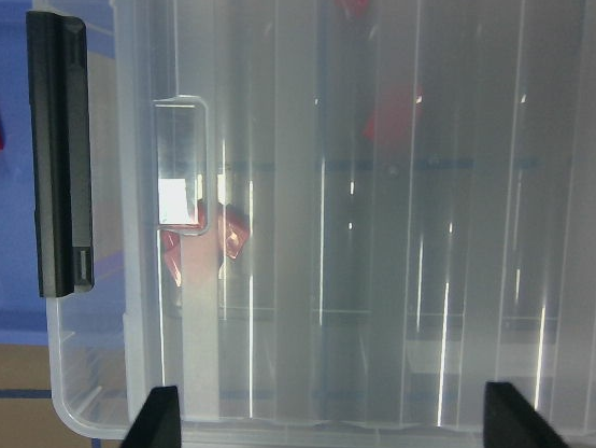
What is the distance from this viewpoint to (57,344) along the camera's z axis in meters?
0.326

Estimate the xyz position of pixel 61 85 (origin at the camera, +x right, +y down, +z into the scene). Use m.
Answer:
(-0.145, -0.085, 0.303)

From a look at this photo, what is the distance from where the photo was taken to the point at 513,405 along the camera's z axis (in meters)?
0.133

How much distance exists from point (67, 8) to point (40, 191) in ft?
0.386

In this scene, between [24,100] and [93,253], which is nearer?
[93,253]

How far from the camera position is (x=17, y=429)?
0.525m

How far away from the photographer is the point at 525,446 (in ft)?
0.396

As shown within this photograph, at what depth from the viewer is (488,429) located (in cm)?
14.5

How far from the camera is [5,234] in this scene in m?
0.492

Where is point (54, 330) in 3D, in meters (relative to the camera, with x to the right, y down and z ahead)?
(-0.159, 0.069, 0.325)

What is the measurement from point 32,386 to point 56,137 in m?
0.331

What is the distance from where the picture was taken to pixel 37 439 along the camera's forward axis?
1.727 ft

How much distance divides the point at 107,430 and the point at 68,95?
0.734 feet

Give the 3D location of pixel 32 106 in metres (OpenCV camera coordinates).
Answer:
(-0.162, -0.072, 0.301)

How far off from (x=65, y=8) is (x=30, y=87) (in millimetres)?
56

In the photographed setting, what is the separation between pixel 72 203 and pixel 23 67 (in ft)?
0.760

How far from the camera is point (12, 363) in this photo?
1.677ft

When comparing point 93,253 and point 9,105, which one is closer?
point 93,253

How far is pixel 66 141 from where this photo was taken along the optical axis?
31.0 cm

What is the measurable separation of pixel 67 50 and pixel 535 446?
31.3 cm
